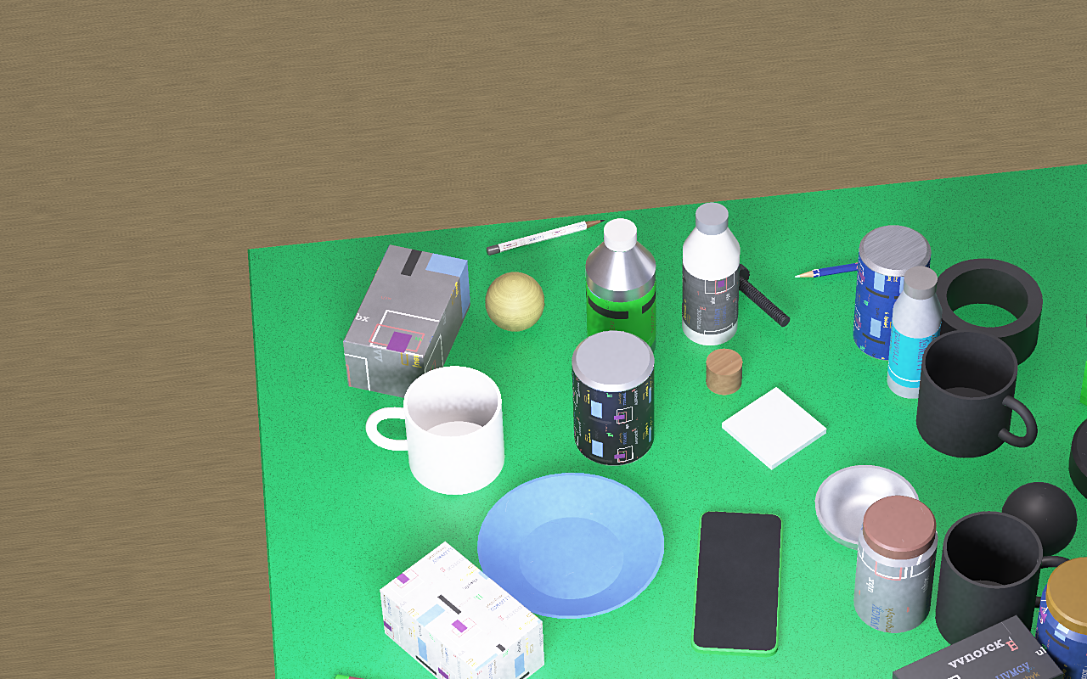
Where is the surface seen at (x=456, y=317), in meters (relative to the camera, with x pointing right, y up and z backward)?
(-0.083, 0.021, -2.758)

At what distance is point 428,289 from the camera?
272.9 cm

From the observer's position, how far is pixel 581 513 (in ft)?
8.574

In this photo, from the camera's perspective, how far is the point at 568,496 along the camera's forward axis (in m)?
2.618

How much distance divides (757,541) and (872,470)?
0.412 feet

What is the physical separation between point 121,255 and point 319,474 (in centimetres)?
114.6

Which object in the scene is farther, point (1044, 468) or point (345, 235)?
point (345, 235)

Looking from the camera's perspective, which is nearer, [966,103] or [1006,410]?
[1006,410]

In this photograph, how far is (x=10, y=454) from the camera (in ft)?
11.499

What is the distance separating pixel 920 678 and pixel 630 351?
415 millimetres

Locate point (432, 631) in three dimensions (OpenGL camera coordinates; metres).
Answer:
(-0.094, -0.247, -2.456)

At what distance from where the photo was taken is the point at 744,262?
2.830 metres

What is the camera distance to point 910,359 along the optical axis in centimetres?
266.5

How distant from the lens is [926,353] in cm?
263.4

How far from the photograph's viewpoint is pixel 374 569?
2583 millimetres

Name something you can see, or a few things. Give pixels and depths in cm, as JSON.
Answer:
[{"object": "bolt", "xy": [760, 298], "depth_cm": 277.0}]

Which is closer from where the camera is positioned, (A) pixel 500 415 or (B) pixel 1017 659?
(B) pixel 1017 659

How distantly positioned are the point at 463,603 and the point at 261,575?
0.930 m
